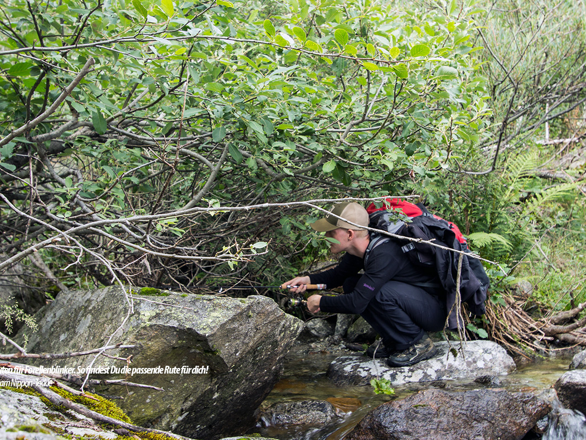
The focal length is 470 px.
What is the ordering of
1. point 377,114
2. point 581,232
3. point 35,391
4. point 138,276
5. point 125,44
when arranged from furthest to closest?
point 581,232 > point 138,276 > point 377,114 > point 125,44 > point 35,391

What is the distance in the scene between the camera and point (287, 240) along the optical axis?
471cm

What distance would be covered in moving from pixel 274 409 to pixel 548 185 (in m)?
5.31

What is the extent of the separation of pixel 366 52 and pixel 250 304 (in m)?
2.11

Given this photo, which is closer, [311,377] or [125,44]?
[125,44]

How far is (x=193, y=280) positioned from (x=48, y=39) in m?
2.34

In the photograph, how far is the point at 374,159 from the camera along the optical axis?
11.5ft

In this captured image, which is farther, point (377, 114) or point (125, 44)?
point (377, 114)

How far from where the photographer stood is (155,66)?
2952 mm

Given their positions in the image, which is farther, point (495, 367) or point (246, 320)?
point (495, 367)

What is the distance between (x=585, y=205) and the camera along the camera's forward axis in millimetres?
6958

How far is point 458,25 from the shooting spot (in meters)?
3.34

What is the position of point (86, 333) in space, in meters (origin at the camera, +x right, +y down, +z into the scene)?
(-1.33, 0.73, 3.12)

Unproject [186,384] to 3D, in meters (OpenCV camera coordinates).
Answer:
(-0.65, 1.00, 2.92)

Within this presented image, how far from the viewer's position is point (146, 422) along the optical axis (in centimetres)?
277

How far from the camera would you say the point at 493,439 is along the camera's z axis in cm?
286

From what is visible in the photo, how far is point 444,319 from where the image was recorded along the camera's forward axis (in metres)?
4.29

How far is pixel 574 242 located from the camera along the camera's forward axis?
6.19 m

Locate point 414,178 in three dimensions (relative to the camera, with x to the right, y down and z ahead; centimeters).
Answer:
(98, -33, 378)

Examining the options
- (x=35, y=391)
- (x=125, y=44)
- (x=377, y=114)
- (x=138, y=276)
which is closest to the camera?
(x=35, y=391)

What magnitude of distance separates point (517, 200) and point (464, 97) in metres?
1.55

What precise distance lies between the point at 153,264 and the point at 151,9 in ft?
7.40

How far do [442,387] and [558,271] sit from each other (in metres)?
2.34
